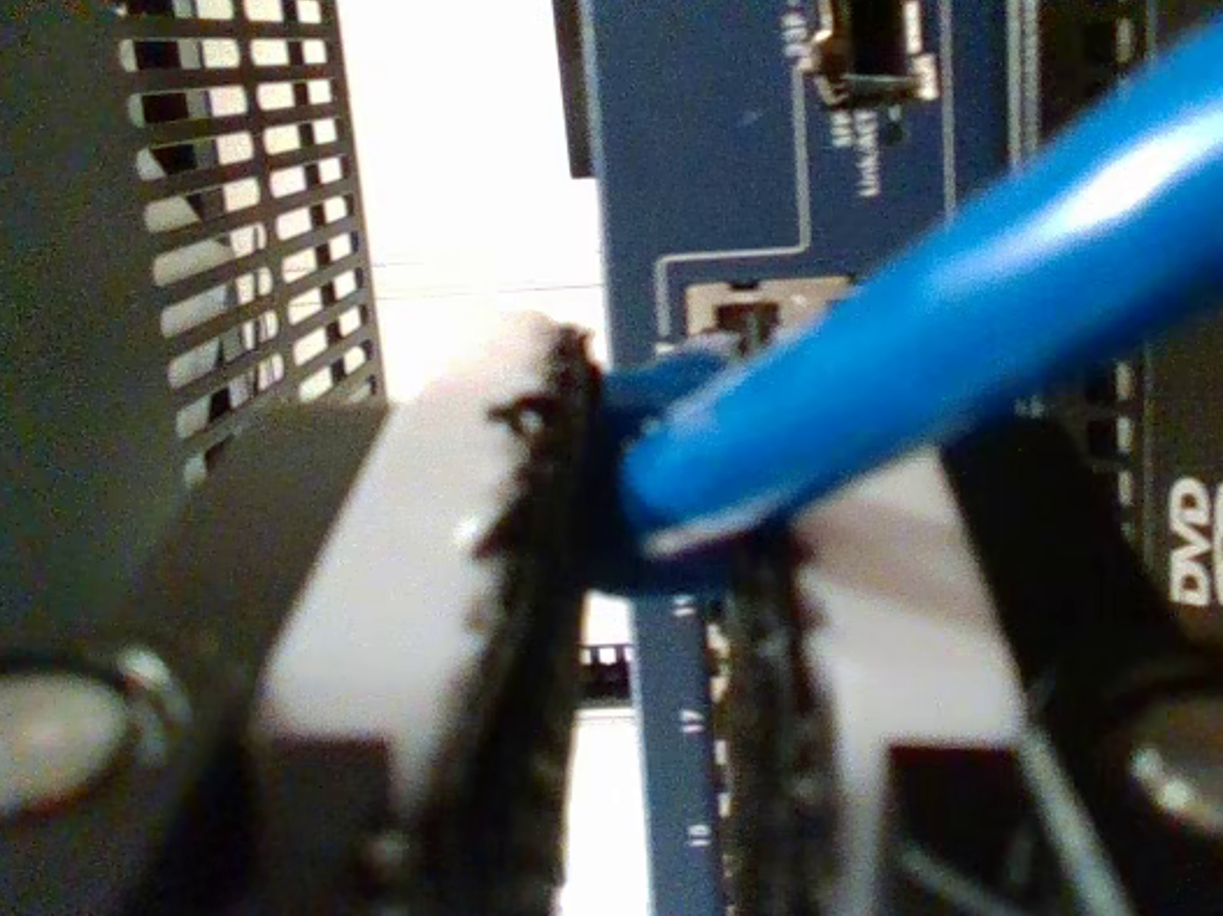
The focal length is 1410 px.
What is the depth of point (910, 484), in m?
0.08
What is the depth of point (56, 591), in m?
0.32
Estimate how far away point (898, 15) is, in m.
0.14
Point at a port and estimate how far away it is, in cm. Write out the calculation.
Location: (873, 61)
Edges: (820, 28), (922, 19)
Size in the image = √((922 − 820)² + (28 − 19)²) = 102 px
Real size ≈ 1.0 cm
Depth = focal length × real size ÷ size in the image = 1410 × 1.0 ÷ 102 = 13.8 cm
